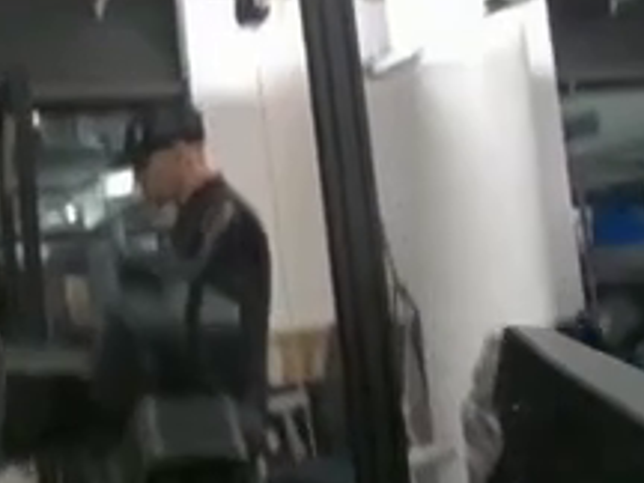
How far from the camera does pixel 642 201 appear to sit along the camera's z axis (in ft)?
17.582

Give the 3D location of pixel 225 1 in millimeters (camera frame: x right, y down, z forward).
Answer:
(-544, -1323, 5259)

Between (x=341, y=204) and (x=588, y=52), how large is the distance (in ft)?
16.468

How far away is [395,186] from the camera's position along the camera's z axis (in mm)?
4997

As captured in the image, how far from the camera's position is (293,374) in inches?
175.53

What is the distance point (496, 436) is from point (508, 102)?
235.9 cm

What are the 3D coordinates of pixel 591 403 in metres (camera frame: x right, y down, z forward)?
(0.024, 0.015, 0.093)

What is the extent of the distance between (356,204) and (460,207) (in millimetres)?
4020

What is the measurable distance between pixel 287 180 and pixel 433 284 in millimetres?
903

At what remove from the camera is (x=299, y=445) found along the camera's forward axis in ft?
13.798

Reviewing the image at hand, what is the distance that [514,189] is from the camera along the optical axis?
4.764 m

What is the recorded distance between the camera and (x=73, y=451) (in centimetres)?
50.3

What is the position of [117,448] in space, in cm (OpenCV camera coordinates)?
(-10.0, 10.0, 46.2)

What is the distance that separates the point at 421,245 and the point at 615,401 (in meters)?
4.808

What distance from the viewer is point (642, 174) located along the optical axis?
5434 millimetres

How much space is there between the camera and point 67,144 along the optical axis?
493.2 cm

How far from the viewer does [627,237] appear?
5.264 metres

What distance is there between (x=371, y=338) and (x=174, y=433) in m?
0.363
